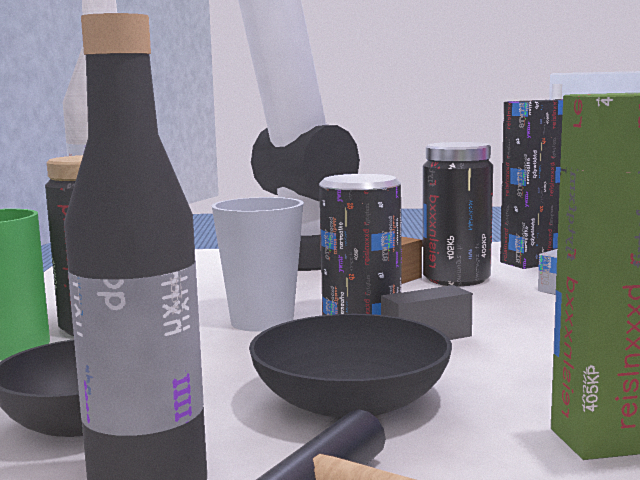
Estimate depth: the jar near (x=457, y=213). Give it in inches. Close to 29.4 inches.
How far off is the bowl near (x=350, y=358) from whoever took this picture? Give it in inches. Close to 21.4 inches.
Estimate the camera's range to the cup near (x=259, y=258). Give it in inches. The cup near (x=259, y=258) sits about 24.5 inches away.
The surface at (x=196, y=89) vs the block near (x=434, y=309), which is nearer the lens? The block near (x=434, y=309), it seems.
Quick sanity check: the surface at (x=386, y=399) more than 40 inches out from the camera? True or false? False.
